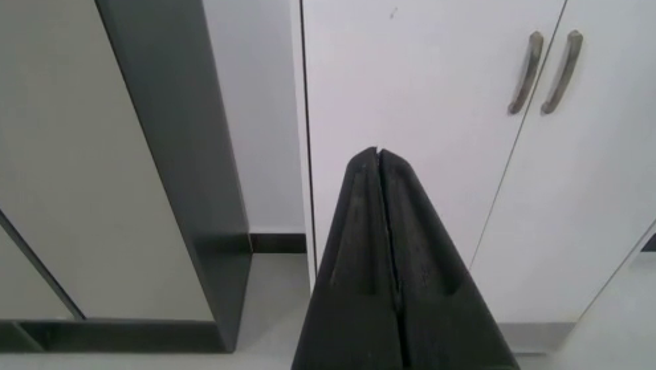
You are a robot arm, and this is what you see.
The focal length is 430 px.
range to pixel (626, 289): 98.9 cm
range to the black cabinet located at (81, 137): 49.9 cm
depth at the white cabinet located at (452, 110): 46.7 cm
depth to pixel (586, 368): 87.5 cm
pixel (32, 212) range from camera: 59.7 cm
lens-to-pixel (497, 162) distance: 52.1 cm
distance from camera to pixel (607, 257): 65.2 cm
